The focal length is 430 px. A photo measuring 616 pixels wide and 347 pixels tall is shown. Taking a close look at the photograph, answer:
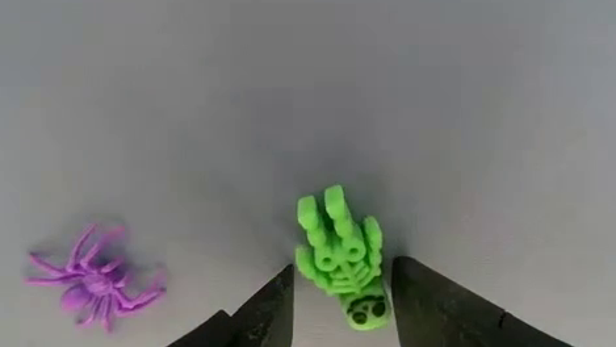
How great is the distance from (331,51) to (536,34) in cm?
4.2

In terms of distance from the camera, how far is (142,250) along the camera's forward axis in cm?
10.3

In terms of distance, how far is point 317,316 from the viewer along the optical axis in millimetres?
114

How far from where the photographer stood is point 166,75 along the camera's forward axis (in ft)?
0.285

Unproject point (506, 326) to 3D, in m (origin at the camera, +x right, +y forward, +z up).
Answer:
(0.032, 0.068, -0.025)

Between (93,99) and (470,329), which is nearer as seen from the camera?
(470,329)

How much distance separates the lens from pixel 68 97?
8.7 cm

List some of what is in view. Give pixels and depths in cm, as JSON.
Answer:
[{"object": "green skeleton", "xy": [344, 262], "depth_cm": 9.8}]

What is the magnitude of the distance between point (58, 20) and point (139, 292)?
0.215 feet

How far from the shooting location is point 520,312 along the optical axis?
0.118 m

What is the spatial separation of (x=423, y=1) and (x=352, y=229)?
4.9 centimetres

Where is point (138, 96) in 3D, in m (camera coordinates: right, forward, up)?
(-0.035, 0.088, 0.016)

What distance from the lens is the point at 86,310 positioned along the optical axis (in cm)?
10.9

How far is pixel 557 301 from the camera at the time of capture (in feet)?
0.384

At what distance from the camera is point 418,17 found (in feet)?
0.282

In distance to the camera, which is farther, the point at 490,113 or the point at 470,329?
the point at 490,113
